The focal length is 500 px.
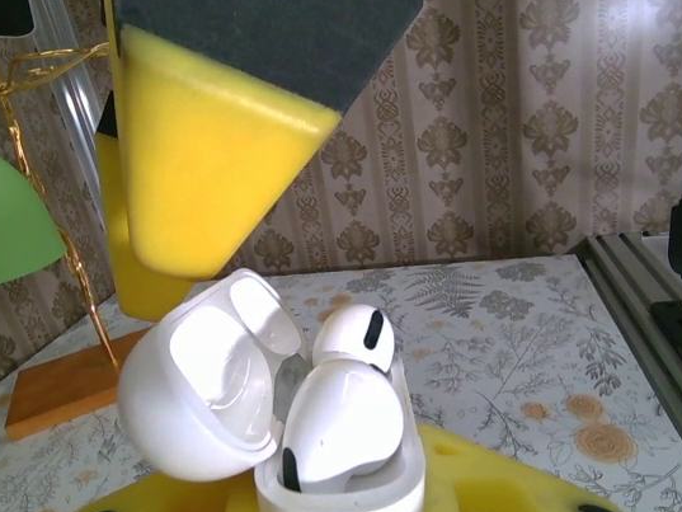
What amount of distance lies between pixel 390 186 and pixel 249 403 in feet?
2.232

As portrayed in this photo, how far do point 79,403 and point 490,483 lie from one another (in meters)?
0.528

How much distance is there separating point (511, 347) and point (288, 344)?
0.444m

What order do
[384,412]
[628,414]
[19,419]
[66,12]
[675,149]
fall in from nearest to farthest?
1. [384,412]
2. [628,414]
3. [19,419]
4. [675,149]
5. [66,12]

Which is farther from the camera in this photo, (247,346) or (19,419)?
(19,419)

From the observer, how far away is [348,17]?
8.0cm

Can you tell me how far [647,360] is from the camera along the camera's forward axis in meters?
0.435

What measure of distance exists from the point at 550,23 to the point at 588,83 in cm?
8.8

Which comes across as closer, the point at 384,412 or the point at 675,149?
the point at 384,412

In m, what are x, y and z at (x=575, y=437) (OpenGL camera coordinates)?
(0.177, -0.137, -0.367)

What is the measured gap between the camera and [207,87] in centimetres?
7.2

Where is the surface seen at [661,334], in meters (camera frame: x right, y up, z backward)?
(0.301, -0.074, -0.461)

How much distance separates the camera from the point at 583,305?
0.535 meters

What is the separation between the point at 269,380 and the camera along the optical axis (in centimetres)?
7.4

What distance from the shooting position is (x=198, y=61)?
71mm

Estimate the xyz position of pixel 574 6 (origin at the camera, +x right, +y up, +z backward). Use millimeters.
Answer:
(280, 298, -600)

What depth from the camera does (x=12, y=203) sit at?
38.3cm

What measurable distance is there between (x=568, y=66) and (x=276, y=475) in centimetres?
69.1

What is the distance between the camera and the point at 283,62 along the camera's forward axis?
0.251ft

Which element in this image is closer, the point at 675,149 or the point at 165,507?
the point at 165,507

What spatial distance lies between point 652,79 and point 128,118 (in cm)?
70.9

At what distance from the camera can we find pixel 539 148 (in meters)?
0.668

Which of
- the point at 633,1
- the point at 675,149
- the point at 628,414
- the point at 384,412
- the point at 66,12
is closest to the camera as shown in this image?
the point at 384,412
